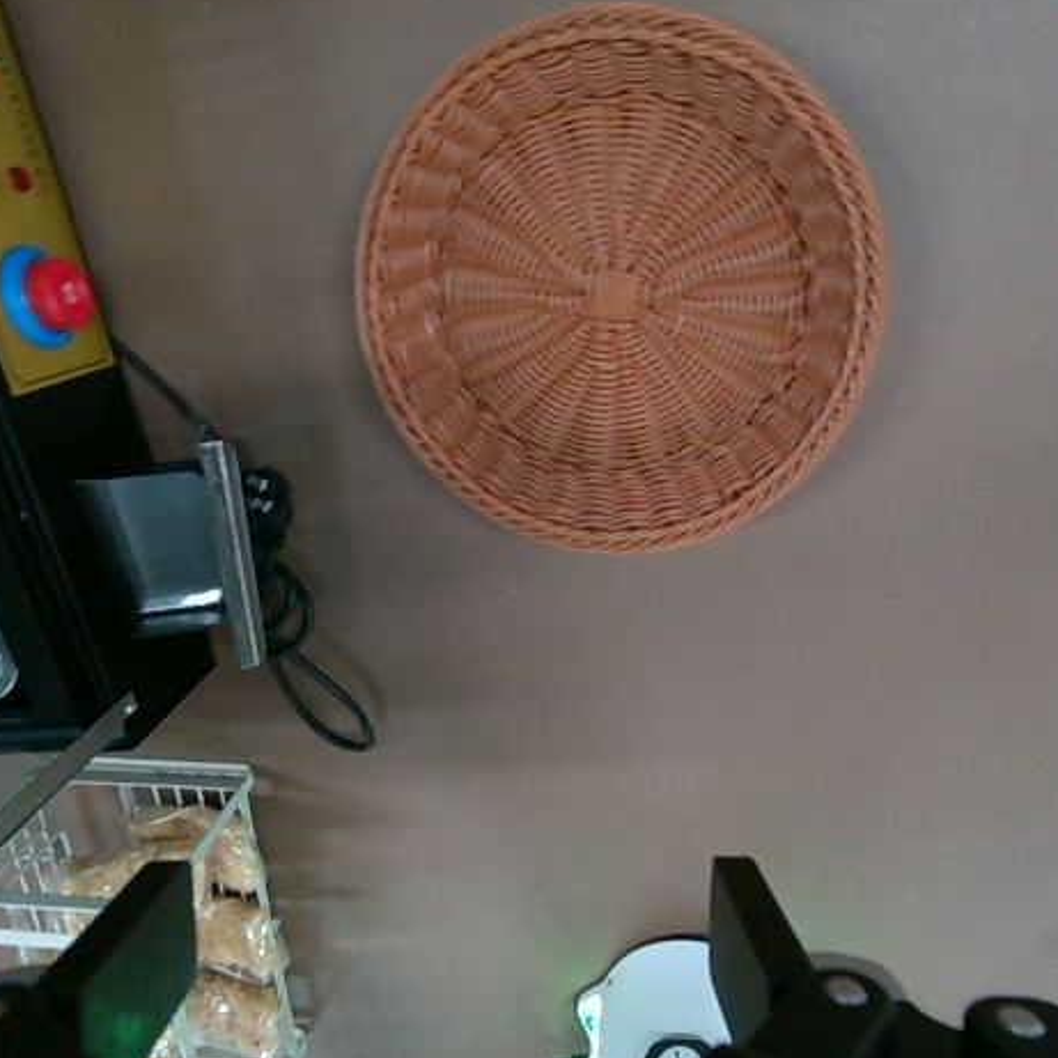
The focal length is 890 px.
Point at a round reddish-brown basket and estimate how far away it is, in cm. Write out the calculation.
Location: (625, 271)
Opposite edges: (359, 278), (884, 278)
Span in pixels = 884 − 359 = 525 px
Physical span ≈ 28.7 cm
Depth = focal length × physical span ÷ span in pixels = 890 × 28.7 ÷ 525 = 48.7 cm
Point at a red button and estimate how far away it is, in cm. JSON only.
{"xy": [58, 292], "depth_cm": 51.7}
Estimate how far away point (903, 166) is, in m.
0.50
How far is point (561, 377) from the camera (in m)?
0.55
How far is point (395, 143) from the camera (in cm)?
47.3
